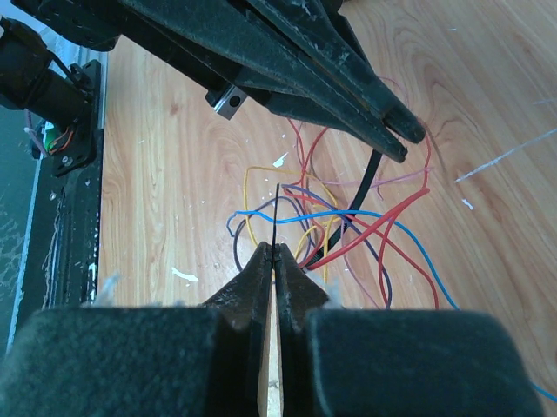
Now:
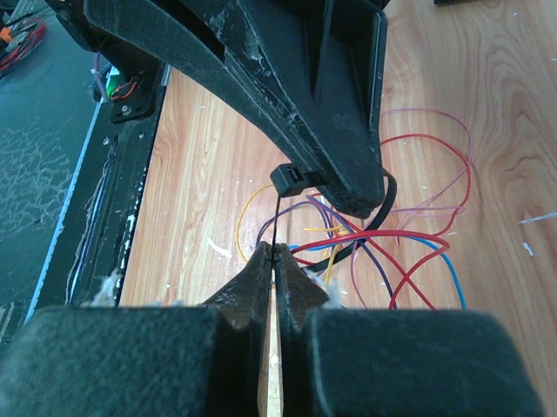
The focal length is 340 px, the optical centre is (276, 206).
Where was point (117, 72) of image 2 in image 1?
[51, 126]
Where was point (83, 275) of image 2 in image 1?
hidden
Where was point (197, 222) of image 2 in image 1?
[159, 254]
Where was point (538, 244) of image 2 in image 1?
[475, 197]
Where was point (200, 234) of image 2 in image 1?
[163, 265]
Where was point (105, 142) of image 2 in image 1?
[52, 197]
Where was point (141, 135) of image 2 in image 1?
[87, 182]
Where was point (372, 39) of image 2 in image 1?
moved
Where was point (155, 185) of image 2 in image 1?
[110, 228]
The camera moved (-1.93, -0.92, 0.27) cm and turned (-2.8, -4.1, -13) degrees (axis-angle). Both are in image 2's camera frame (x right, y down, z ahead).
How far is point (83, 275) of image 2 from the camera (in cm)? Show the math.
Same point in image 1: hidden, so can't triangulate
Depth by eye ≈ 37.6 cm
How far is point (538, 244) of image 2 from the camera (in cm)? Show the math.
Same point in image 1: (475, 197)
Lens distortion: small
With the camera's turn undone = (475, 197) rotated by (2.8, 4.1, 13) degrees = (507, 230)
Disparity in x = 507 - 538 = -31 px
Pixels from centre = 507 - 276 = 231 px
Depth = (focal length * move right - pixels from centre * move ahead) / disparity = (340 * (-1.93) - 231 * 0.27) / (-31) = (-656.2 - 62.37) / (-31) = -718.57 / (-31) = 23.2 cm
